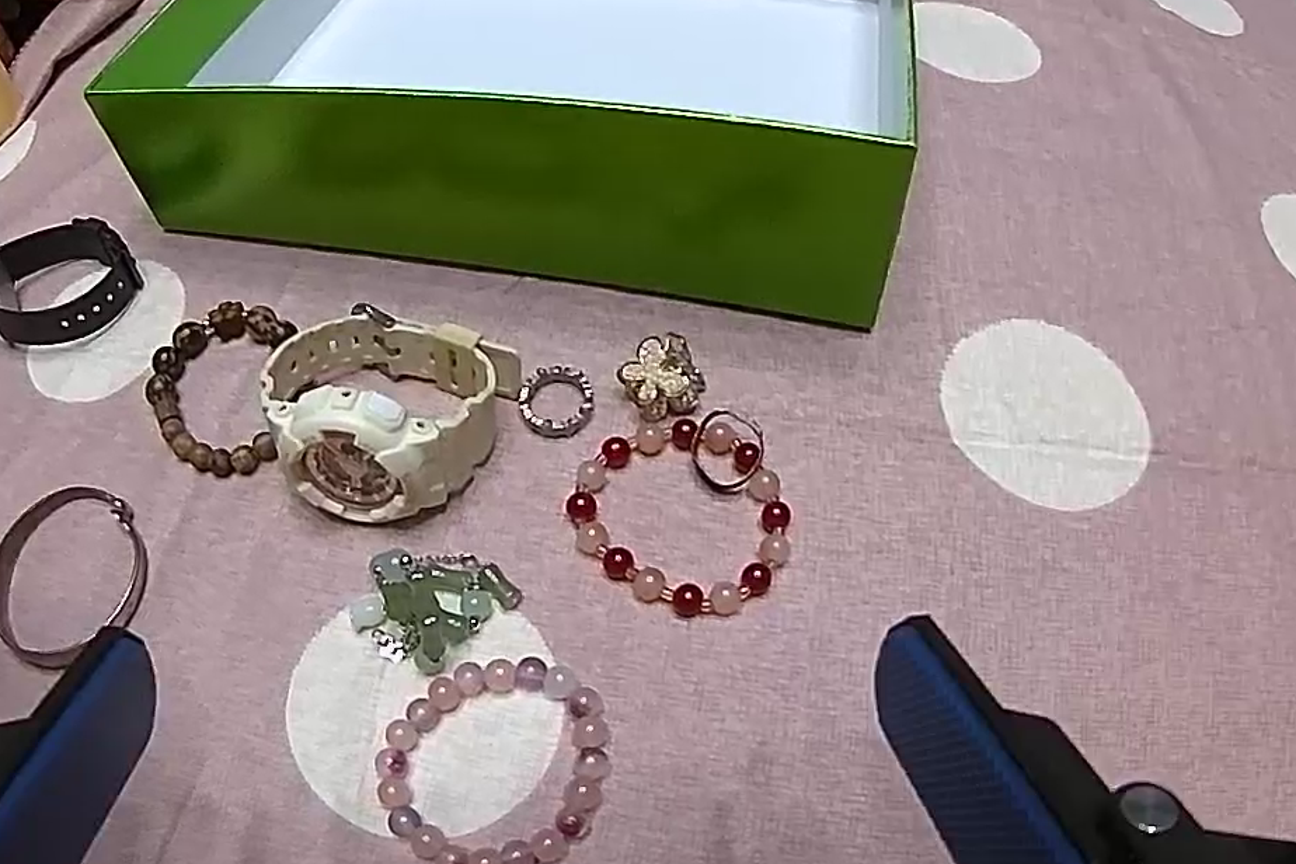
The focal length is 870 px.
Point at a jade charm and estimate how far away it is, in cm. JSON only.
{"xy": [432, 601], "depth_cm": 21.4}
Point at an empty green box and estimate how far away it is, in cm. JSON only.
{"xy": [505, 180], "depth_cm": 25.0}
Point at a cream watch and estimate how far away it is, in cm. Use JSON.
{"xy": [379, 427], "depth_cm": 21.3}
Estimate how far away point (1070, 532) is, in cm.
20.3
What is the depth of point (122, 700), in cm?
9.8
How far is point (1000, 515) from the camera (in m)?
0.21
